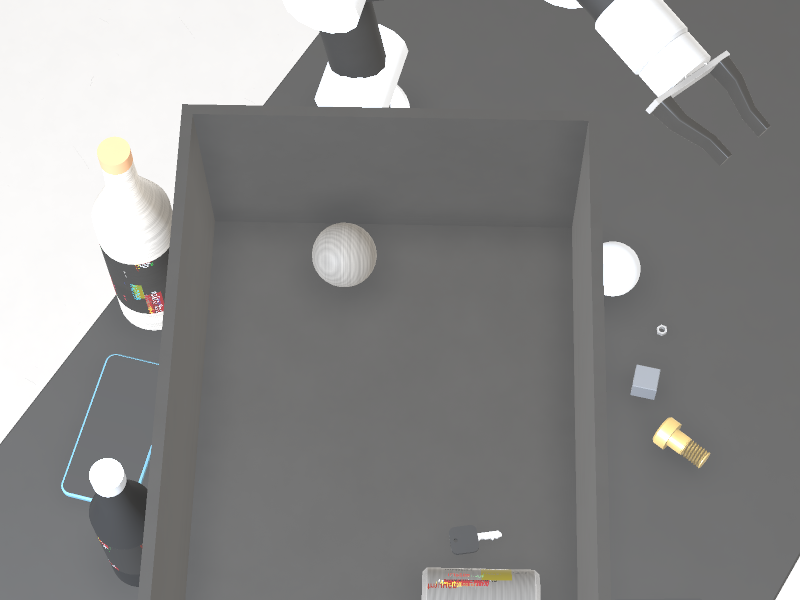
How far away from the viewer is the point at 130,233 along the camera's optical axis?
1.76 m

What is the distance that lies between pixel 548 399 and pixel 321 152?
1.111ft

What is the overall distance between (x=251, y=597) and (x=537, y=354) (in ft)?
1.25

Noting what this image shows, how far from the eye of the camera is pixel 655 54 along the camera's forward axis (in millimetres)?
1842

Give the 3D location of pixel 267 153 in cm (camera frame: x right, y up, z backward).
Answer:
(-13.1, 14.5, -185.5)

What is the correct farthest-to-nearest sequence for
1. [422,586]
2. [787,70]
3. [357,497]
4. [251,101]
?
1. [251,101]
2. [787,70]
3. [357,497]
4. [422,586]

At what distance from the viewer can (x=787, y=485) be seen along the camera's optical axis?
1.85m

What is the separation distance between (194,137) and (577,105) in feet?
1.52

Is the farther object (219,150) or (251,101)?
(251,101)

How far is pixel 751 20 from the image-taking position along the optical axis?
6.871 ft

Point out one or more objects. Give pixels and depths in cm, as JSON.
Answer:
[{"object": "bolt", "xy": [679, 442], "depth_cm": 184.9}, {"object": "bottle", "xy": [133, 234], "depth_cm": 175.8}]

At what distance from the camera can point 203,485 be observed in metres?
1.86

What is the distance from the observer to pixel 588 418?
1.72 metres

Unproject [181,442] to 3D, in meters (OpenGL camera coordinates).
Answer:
(-0.205, -0.134, -1.758)

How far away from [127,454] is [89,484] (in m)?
0.05

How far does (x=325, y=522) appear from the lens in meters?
1.84

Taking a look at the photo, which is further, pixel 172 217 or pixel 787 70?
pixel 787 70

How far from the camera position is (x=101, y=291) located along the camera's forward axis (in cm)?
267.4
